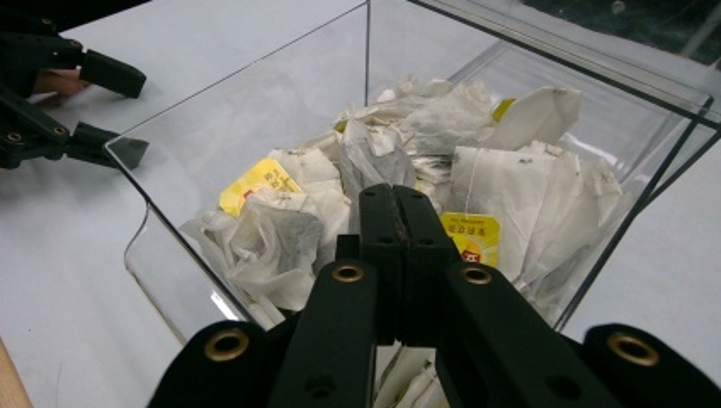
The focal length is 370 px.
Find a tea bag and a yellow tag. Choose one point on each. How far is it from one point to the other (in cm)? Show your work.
Tea bag: pixel (499, 179), depth ~ 15.4 cm
Yellow tag: pixel (266, 174), depth ~ 16.6 cm
Offset across the image ~ 10.0 cm
Depth offset = 16.6 - 15.4 = 1.2 cm
Distance = sqrt(offset across the image**2 + depth offset**2) = sqrt(10.0**2 + 1.2**2) = 10.1 cm
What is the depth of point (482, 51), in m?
0.328
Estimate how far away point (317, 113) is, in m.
0.208
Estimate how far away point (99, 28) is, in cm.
36.3
